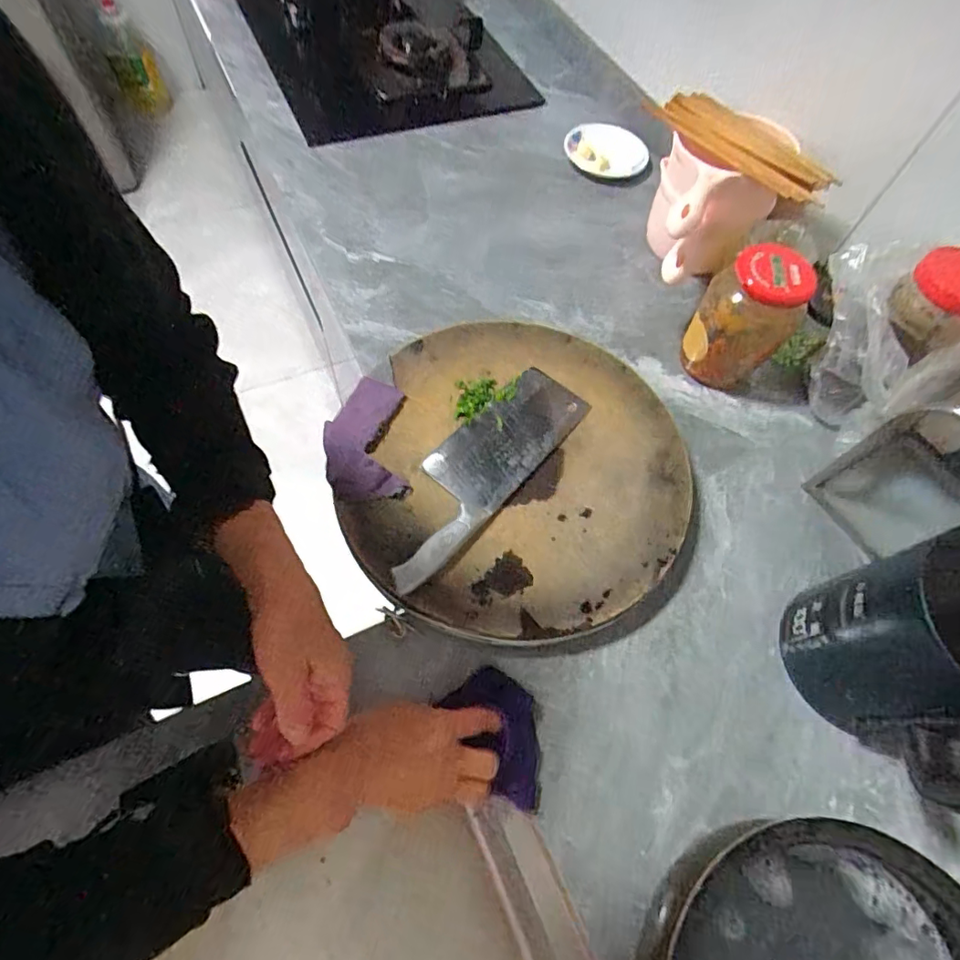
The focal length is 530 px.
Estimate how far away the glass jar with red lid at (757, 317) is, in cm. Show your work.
Opposite edges: (786, 245), (709, 388)
Real size ≈ 18.6 cm
Size in pixels = √((786 - 709)² + (388 - 245)²) = 162 px
Distance from the camera = focal length · real size / size in pixels = 530 · 18.6 / 162 = 60.9 cm
